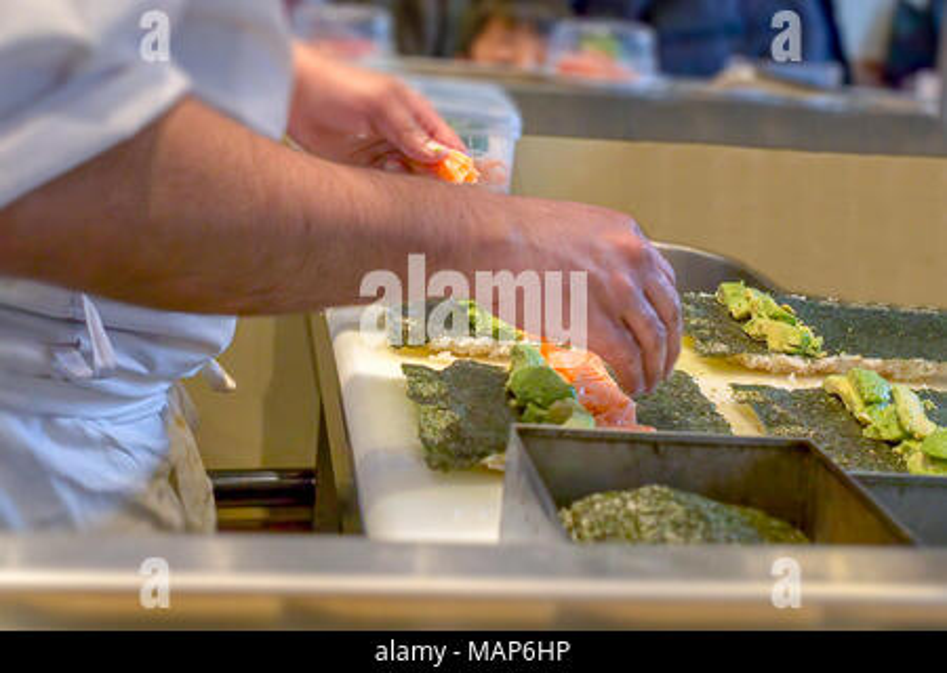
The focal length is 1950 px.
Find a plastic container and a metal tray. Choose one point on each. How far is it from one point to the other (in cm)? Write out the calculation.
Plastic container: at (478, 123), depth: about 171.0 cm
Metal tray: at (695, 472), depth: about 109.1 cm
Offset in the image plane: about 29.0 cm
Depth offset = 171.0 - 109.1 = 61.9 cm
Total distance = sqrt(offset in the image plane^2 + depth offset^2) = sqrt(29.0^2 + 61.9^2) = 68.4 cm
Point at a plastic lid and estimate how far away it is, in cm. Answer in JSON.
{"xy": [472, 104], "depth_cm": 182.0}
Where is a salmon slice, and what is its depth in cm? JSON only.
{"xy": [594, 385], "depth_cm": 132.1}
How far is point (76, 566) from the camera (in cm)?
87.2
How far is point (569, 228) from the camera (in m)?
1.171
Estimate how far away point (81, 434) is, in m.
1.272
